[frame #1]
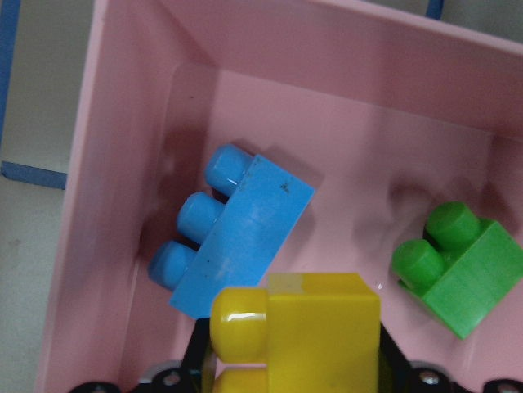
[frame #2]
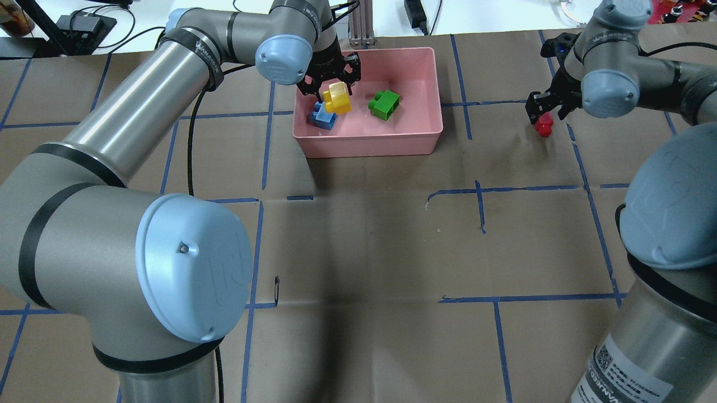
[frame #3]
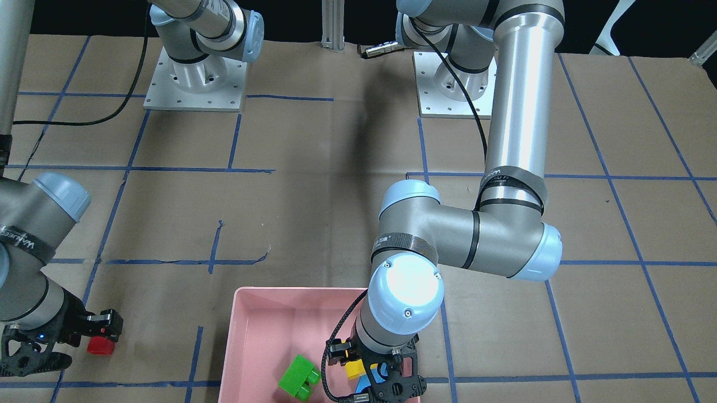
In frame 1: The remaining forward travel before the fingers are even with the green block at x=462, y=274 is 2.4 inches.
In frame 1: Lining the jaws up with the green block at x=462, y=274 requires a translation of 4.0 inches to the right and 0.3 inches up.
